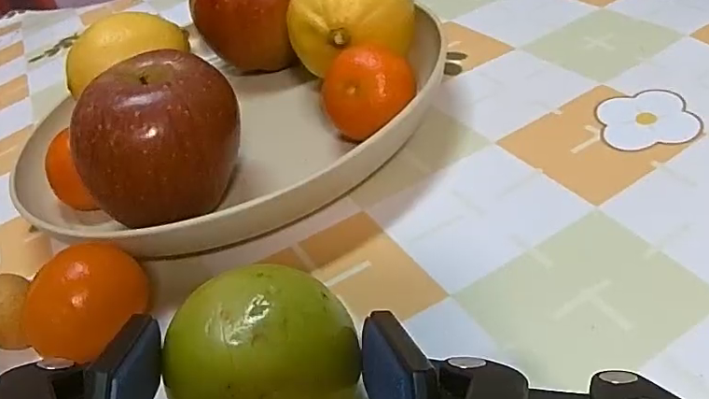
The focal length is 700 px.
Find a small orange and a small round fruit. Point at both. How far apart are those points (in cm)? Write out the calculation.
Small orange: at (368, 80), depth ≈ 24.7 cm
Small round fruit: at (1, 295), depth ≈ 22.6 cm
Difference across the image ≈ 14.8 cm
Depth difference = 24.7 - 22.6 = 2.1 cm
Total distance = √(difference across the image² + depth difference²) = √(14.8² + 2.1²) = 14.9 cm
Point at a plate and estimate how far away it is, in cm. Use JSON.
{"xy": [285, 148], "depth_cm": 28.4}
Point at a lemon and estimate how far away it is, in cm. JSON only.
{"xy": [348, 0], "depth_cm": 26.8}
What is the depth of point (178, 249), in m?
0.23
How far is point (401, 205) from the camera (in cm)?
23.2
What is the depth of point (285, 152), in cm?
28.0
